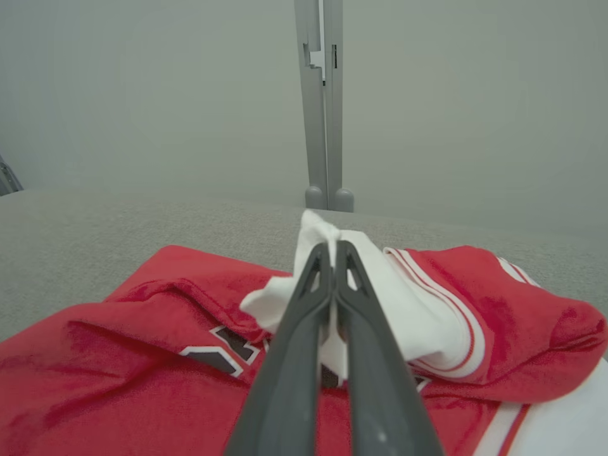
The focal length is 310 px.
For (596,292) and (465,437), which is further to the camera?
(596,292)

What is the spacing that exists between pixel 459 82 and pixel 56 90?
85.7 centimetres

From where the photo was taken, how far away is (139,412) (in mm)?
169

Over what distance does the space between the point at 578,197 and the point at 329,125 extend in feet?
1.492

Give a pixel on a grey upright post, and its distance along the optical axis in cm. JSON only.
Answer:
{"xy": [316, 101], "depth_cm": 56.1}

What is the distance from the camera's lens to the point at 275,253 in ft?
0.926

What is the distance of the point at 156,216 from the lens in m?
0.358

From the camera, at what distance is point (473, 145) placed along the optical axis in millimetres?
517

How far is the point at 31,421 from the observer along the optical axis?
0.530 ft

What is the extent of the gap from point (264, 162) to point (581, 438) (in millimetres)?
626

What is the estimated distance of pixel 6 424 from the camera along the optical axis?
157 mm

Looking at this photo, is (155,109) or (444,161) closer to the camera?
(444,161)

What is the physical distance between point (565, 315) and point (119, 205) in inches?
17.09

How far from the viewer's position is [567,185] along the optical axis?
0.499 metres

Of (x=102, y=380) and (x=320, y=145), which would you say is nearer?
(x=102, y=380)

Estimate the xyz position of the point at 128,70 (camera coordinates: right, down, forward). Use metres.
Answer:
(-0.357, -0.320, 0.642)

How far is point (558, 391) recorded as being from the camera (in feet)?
0.468

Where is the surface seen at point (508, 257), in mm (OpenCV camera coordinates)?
(180, 26, 265)

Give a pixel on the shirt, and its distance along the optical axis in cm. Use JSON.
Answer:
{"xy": [107, 380], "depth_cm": 17.4}
